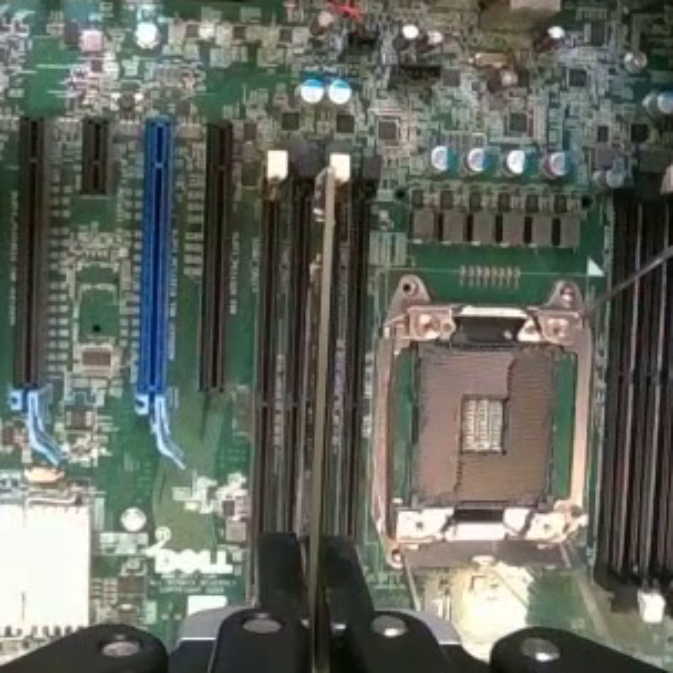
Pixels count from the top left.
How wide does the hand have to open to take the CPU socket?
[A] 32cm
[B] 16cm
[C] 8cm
C
